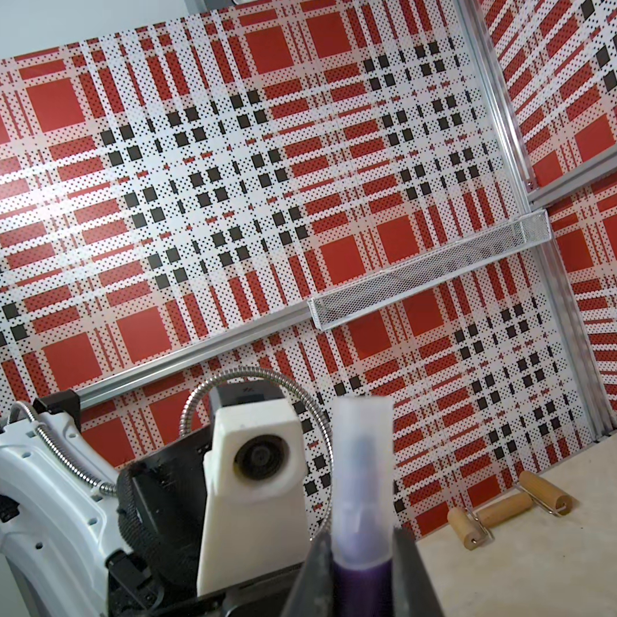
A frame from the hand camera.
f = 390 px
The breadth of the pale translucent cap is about 0.6 inches.
